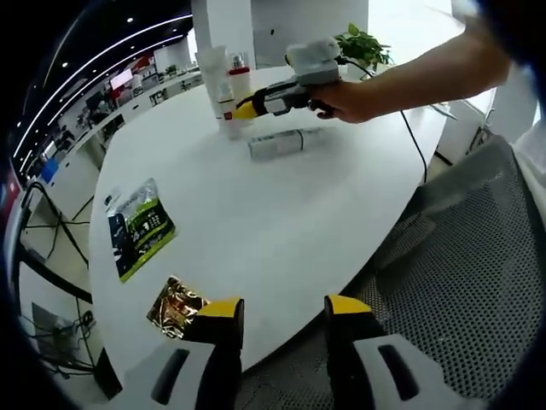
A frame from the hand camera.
The spot at pixel (x=368, y=108) sits 21.3 centimetres from the camera.
Seen from the camera, the spot at pixel (x=270, y=331) lies at a depth of 13.1 centimetres.
The range from the camera to the spot at pixel (x=368, y=240) is 17.7 centimetres.
